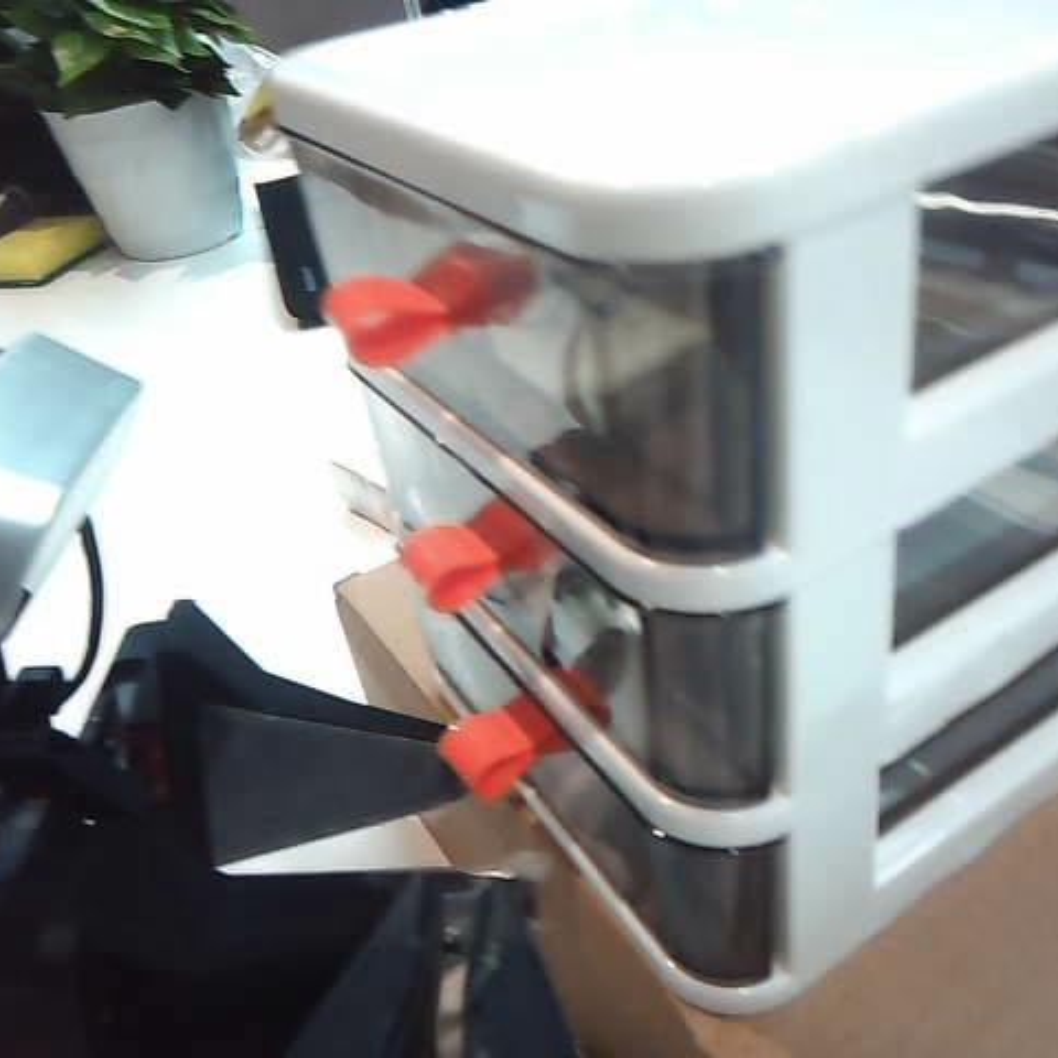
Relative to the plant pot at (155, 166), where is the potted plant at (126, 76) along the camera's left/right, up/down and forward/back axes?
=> 0.0 centimetres left, then 5.3 centimetres up, then 5.8 centimetres back
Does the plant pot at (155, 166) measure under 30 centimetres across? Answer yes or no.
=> yes
